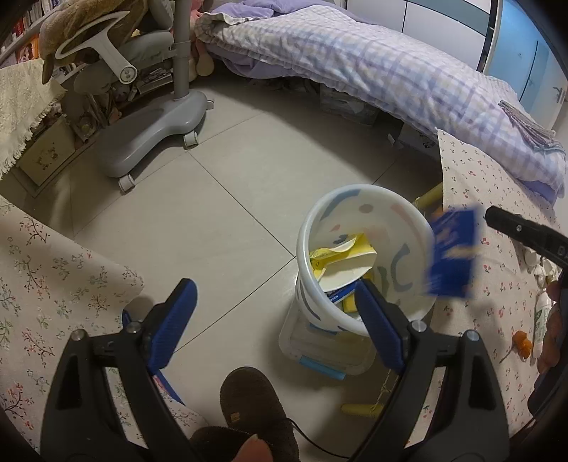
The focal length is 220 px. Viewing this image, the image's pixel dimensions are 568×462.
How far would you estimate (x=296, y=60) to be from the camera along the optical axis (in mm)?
629

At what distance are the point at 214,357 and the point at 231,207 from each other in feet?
1.352

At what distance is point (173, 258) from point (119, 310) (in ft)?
0.710

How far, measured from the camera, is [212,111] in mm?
935

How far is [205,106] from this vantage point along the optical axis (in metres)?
0.839

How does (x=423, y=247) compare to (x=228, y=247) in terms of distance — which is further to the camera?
(x=228, y=247)

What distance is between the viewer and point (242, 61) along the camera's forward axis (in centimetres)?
83.7

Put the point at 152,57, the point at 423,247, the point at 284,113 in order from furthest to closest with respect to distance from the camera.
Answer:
the point at 284,113, the point at 152,57, the point at 423,247

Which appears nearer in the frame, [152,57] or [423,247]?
[423,247]

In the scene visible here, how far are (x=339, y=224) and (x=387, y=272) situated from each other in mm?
122

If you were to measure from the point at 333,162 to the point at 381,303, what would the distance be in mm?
708

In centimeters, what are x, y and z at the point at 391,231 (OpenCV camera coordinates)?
(17.5, 1.2, 29.6)

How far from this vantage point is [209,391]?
1.217ft

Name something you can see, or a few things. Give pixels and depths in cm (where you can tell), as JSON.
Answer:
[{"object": "tiled floor", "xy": [227, 213], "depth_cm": 61.8}, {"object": "white bin", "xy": [366, 256], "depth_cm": 31.5}, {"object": "floral cloth", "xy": [53, 284]}, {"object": "dark slipper", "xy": [256, 409], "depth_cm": 29.2}, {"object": "bed", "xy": [373, 71], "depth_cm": 47.1}]

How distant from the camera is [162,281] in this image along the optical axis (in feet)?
1.677

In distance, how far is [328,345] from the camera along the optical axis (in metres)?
0.326

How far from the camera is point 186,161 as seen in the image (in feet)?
2.436

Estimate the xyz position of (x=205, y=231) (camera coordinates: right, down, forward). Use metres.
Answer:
(-0.196, 0.023, 0.589)
